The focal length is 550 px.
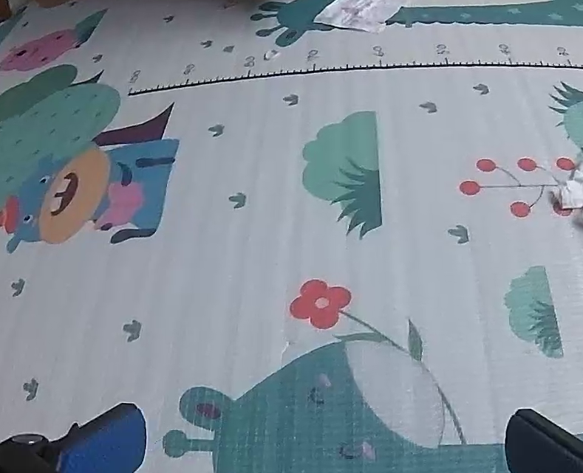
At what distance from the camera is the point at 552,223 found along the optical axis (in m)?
0.56

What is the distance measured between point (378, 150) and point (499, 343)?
290 mm

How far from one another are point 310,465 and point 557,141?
0.50 meters

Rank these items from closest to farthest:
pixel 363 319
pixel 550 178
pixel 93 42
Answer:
pixel 363 319 → pixel 550 178 → pixel 93 42

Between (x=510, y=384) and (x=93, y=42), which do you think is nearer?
(x=510, y=384)

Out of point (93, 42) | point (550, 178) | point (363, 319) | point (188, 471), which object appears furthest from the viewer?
point (93, 42)

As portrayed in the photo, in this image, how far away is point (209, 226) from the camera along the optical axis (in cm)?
63.3

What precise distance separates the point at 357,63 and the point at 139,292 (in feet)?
1.53

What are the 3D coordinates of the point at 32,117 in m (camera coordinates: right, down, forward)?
(-0.449, -0.212, 0.866)

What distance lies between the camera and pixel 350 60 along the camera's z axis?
0.81m

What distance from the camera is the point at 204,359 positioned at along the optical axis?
0.53 metres

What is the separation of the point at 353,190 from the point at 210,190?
175 mm

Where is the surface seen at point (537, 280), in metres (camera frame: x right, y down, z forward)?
(0.251, 0.042, 0.522)

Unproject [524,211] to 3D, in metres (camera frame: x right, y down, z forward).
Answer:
(0.260, -0.032, 0.580)

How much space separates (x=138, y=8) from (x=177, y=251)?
697 mm

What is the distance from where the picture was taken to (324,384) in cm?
49.0

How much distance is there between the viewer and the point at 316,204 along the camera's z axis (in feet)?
2.07

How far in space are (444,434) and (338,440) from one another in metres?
0.09

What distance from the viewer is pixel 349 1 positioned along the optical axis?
935 mm

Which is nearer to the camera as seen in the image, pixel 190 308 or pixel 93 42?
pixel 190 308

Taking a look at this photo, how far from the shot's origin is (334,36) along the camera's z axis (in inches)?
33.79

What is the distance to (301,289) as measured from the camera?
0.56 metres

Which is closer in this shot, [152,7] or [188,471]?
[188,471]
